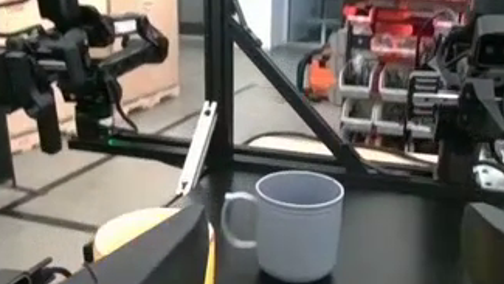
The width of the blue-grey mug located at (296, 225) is 4.8 in.
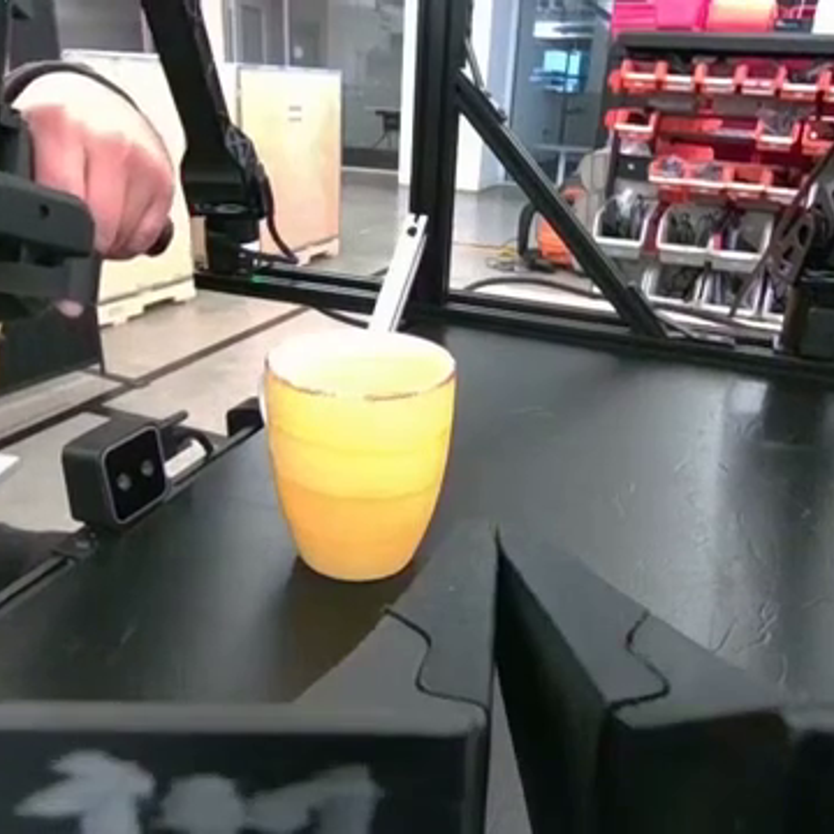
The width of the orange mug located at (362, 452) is 3.1 in.
